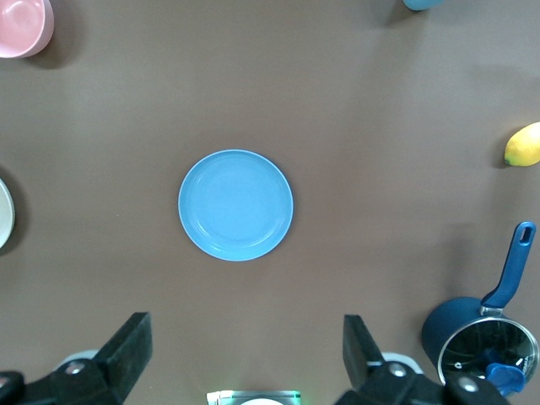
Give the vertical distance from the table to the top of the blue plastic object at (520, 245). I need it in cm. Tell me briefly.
Its top is 10.6 cm up.
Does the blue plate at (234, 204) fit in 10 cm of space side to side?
Nope.
